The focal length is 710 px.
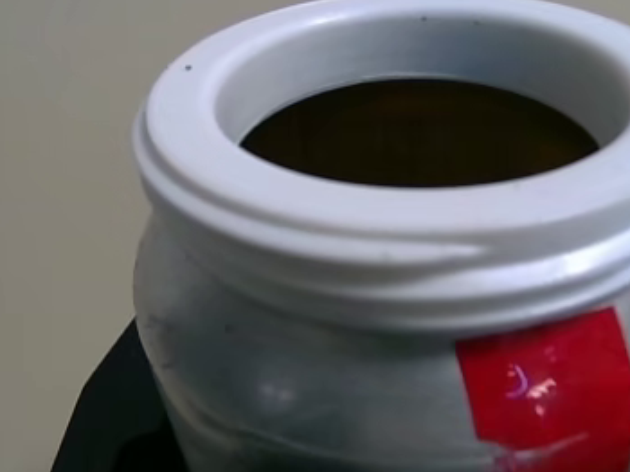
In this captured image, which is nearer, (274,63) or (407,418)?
(407,418)

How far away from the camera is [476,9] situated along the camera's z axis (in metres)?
0.094

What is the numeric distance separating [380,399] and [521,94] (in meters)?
0.050

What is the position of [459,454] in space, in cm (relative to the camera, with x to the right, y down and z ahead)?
(1.3, 2.0, 6.3)

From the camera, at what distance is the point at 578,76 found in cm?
8.8

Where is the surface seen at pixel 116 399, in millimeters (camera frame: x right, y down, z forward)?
(-24, 20, 86)

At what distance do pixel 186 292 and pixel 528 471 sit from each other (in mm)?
37

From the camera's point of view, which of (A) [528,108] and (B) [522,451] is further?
(A) [528,108]

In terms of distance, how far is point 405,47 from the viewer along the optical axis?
3.84 inches

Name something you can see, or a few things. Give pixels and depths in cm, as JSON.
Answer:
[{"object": "grey-white bottle", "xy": [422, 265], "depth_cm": 6.1}]

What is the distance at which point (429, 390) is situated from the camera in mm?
64

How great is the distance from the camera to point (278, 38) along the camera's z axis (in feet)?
0.306

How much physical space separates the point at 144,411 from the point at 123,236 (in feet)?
0.477

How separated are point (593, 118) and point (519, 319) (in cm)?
3.6

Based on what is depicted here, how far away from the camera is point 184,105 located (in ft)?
0.260

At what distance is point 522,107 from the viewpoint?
9.5cm

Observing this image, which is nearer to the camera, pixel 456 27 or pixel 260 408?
pixel 260 408

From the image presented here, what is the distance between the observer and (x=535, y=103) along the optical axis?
94 mm
